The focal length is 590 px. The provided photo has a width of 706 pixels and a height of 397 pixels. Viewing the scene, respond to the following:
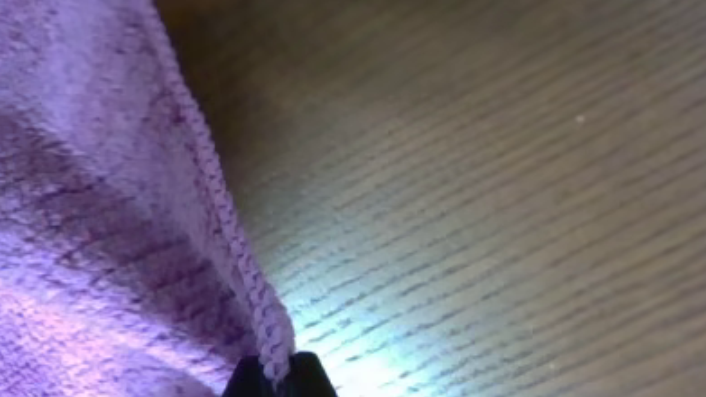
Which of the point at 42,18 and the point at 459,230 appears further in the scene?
the point at 459,230

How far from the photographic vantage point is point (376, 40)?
15.2 cm

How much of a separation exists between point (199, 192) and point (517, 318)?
0.314 feet

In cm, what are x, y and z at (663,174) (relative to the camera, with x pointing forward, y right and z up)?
(16.7, 8.1, 0.7)

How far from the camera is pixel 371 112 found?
0.156m

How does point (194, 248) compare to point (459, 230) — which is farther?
point (459, 230)

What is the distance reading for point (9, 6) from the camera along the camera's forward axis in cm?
13.8

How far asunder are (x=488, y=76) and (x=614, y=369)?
92 mm

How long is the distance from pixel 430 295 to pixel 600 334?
0.049 metres

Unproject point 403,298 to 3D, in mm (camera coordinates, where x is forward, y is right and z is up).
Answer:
(169, 13, -28)

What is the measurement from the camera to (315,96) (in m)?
0.154

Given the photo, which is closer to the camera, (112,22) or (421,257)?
(112,22)

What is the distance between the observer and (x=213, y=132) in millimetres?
153

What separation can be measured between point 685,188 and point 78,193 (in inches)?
6.30

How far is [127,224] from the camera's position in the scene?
145 millimetres

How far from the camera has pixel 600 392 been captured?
181mm

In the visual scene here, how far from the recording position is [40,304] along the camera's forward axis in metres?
0.150

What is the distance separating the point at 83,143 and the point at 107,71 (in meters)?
0.020

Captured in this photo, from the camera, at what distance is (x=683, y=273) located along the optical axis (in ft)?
0.572

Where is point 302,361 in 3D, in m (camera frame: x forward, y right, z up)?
(0.086, -0.008, -0.024)

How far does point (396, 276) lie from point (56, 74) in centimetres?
10.7
